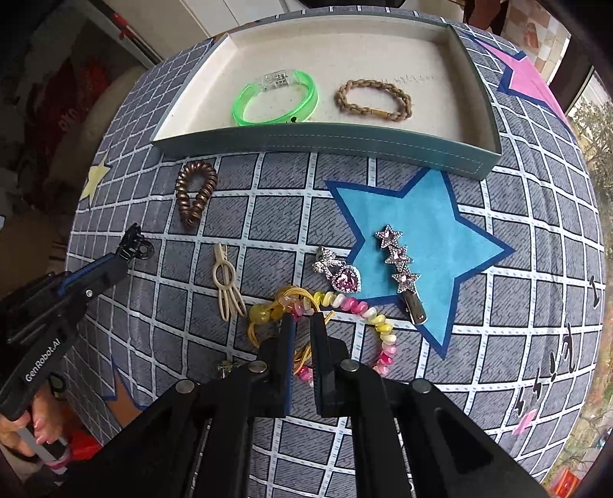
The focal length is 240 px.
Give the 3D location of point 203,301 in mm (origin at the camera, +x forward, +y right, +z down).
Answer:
(166, -73, 30)

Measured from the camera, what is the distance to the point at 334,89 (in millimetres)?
163

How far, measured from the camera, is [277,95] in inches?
6.96

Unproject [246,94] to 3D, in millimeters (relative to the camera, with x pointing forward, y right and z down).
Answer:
(176, -51, -157)

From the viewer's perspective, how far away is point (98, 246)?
0.746 ft

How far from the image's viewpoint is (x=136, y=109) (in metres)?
0.273

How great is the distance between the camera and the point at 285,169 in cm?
16.5

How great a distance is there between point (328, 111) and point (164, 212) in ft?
0.558

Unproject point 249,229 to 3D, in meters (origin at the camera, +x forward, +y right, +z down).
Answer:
(0.165, -0.036, -0.023)

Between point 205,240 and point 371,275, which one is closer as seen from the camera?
point 371,275

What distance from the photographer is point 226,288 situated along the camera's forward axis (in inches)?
6.21

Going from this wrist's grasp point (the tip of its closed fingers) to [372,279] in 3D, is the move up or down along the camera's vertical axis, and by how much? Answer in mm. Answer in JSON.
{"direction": "up", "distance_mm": 26}

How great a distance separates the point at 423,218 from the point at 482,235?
45 millimetres

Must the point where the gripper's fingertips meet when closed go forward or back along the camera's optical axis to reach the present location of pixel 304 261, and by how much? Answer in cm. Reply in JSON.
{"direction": "forward", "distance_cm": 2.1}

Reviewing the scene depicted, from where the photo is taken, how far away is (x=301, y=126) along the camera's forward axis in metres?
0.130

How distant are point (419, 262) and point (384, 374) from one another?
0.072m

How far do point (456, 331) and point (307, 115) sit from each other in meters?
0.188

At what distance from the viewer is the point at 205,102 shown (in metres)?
0.209

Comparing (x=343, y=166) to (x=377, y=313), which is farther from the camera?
(x=343, y=166)

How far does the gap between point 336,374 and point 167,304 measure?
161 millimetres

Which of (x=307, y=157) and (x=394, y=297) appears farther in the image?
(x=307, y=157)

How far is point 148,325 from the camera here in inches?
7.01

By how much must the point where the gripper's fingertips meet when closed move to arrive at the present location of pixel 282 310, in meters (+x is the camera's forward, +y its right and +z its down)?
(0.014, -0.012, -0.006)

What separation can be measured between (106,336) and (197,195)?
0.692ft

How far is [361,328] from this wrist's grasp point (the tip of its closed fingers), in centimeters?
3.6
